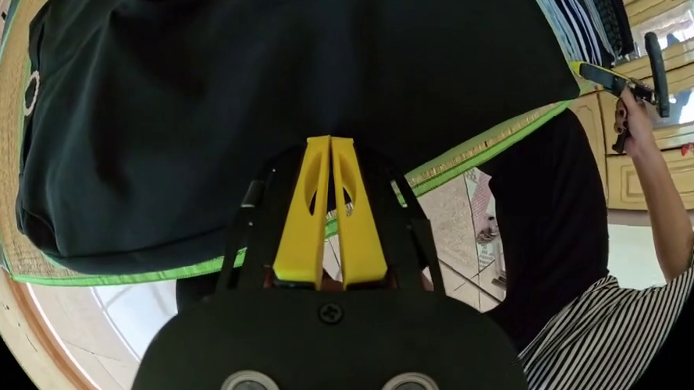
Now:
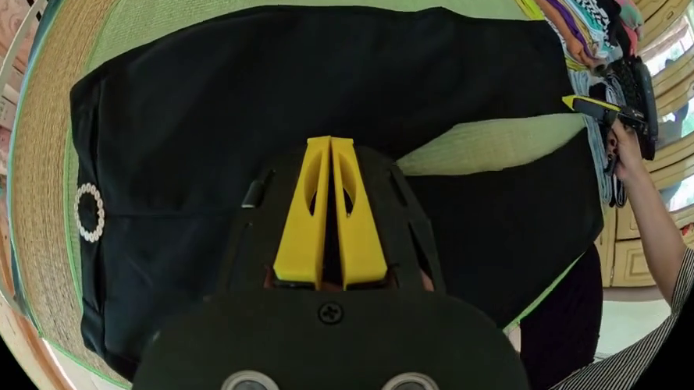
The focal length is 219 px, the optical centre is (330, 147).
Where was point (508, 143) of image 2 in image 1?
out of view
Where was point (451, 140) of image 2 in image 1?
out of view
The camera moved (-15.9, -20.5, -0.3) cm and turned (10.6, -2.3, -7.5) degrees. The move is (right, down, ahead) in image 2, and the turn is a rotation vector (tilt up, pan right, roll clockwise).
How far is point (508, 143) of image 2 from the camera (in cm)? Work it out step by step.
Match in image 1: out of view, so can't triangulate
Depth: about 29.2 cm
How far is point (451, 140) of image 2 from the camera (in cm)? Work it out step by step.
Match in image 1: out of view, so can't triangulate
Depth: about 28.0 cm
